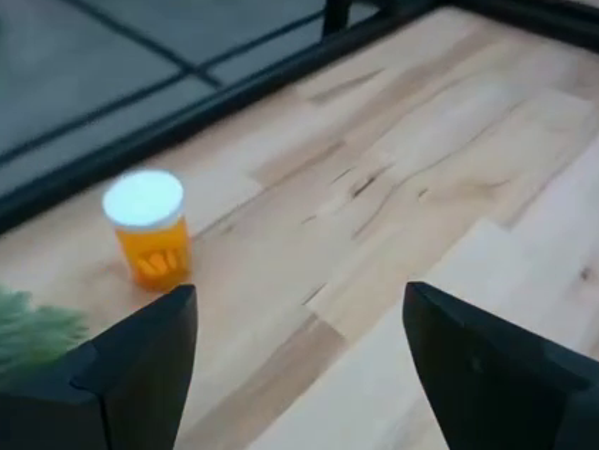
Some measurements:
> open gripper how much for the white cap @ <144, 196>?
Close to 1.8 in.
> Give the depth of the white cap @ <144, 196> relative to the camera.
Maybe 10.2 in.
